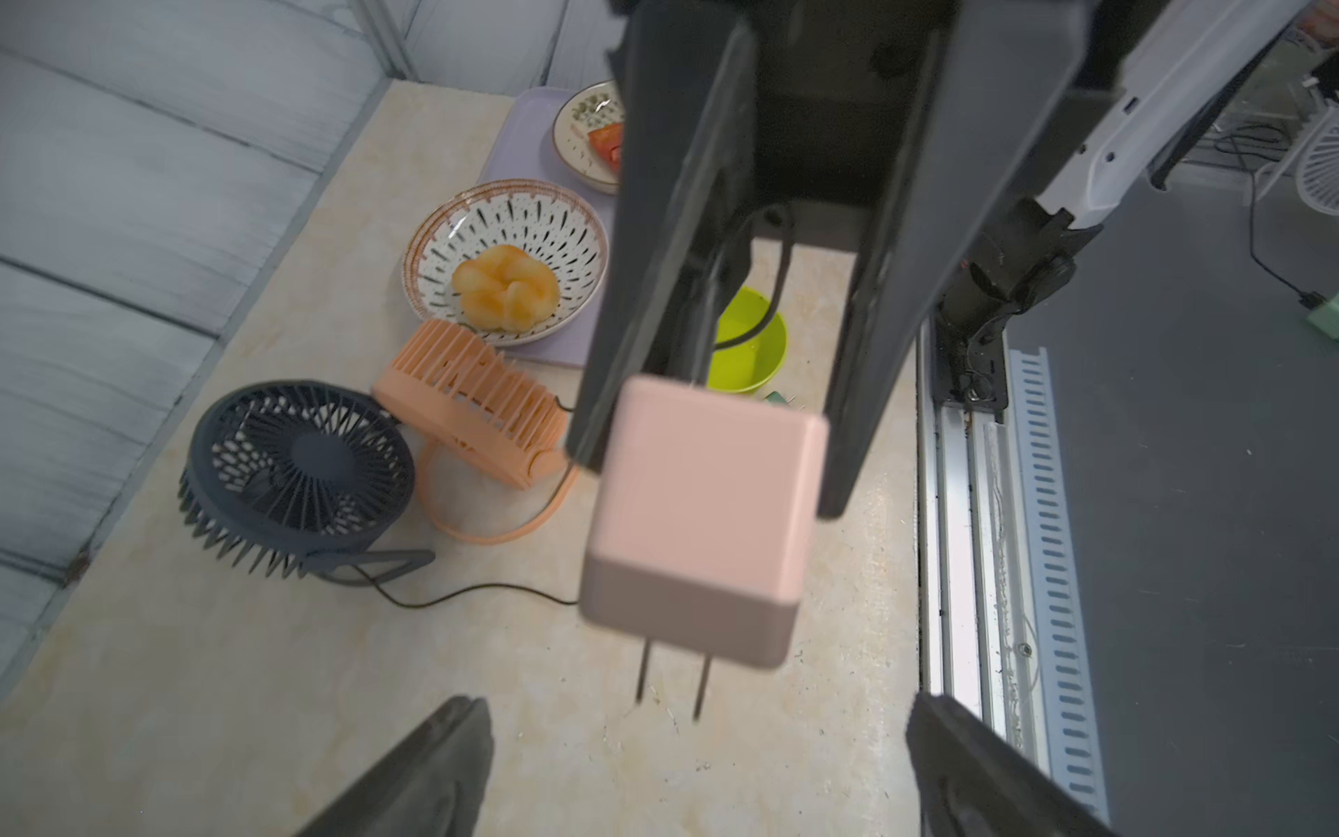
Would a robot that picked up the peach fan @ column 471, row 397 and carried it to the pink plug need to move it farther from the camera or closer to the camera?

closer

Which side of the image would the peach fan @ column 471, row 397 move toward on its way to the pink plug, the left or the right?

right

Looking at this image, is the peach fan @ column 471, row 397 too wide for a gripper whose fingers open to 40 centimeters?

no

